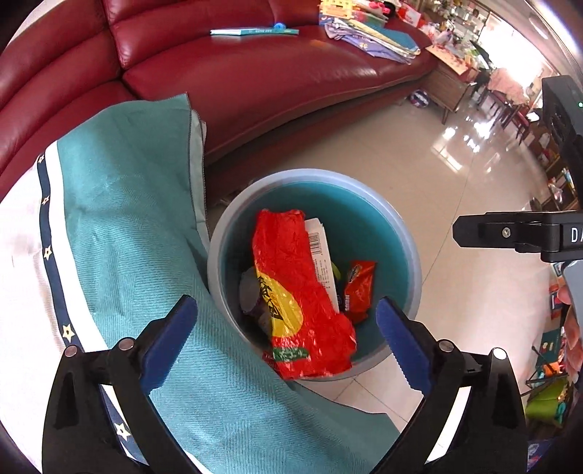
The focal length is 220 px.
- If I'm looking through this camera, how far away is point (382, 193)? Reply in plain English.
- Around 0.832 m.
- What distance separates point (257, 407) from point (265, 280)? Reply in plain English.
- Straight line: 0.136 m.
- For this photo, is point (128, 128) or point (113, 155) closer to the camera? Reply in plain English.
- Point (113, 155) is closer to the camera.
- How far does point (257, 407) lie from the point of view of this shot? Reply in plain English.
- Around 0.111 m.
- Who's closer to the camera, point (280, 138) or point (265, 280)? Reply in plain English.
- The nearer one is point (265, 280).
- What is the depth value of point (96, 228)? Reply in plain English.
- Point (96, 228) sits about 0.145 m away.
